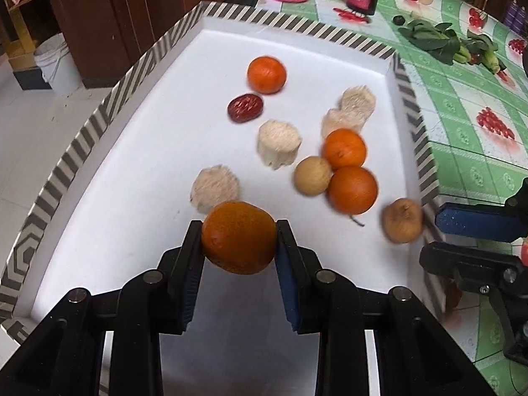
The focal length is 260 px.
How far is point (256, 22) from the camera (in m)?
0.245
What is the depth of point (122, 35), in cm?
115.7
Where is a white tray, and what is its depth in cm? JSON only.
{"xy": [83, 146], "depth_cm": 13.8}
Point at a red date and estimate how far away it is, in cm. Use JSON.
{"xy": [245, 108], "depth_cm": 18.4}
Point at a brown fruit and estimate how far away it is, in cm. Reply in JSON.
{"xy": [402, 221], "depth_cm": 12.9}
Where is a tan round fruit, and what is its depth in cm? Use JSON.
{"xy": [312, 175], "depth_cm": 14.8}
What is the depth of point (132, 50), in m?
1.267
